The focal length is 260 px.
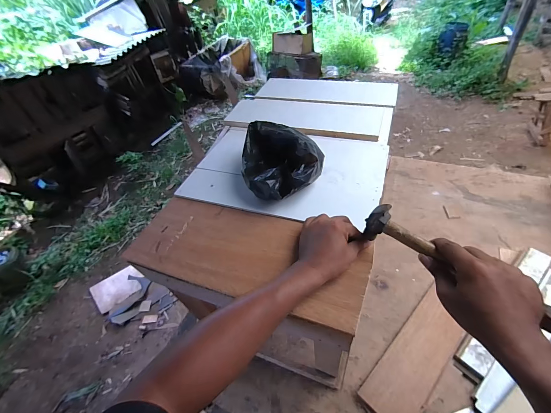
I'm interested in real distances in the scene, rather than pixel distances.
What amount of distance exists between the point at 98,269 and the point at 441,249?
2307mm

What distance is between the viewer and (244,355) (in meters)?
0.329

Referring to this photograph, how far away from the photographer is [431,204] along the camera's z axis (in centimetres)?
105.3

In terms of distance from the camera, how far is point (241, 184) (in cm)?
60.2

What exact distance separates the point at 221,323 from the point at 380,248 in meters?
0.731

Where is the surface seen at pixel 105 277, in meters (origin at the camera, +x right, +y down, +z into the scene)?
(-1.269, 0.532, 1.963)

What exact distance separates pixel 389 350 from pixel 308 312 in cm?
48.3

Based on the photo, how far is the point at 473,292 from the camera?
29.3 centimetres

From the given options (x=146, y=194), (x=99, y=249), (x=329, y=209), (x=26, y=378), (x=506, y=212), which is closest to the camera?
(x=329, y=209)

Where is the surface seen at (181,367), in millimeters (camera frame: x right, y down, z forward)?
(-106, 181, 292)

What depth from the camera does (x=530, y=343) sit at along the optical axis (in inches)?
10.56

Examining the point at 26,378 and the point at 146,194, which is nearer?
the point at 26,378

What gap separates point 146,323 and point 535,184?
7.188ft

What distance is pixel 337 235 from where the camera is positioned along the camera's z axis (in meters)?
0.398

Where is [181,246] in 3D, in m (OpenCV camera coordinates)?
(-0.187, 0.080, 0.517)

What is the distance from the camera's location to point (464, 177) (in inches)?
43.77

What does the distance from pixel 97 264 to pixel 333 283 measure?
7.168 ft

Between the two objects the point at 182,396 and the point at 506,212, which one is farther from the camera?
the point at 506,212

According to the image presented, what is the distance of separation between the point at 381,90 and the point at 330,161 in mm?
394

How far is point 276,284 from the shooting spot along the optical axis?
364 mm

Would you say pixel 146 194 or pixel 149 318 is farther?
pixel 146 194

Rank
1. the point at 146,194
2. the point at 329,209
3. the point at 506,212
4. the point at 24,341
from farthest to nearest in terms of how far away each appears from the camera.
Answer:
the point at 146,194 → the point at 24,341 → the point at 506,212 → the point at 329,209

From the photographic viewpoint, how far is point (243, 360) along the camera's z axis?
328 millimetres
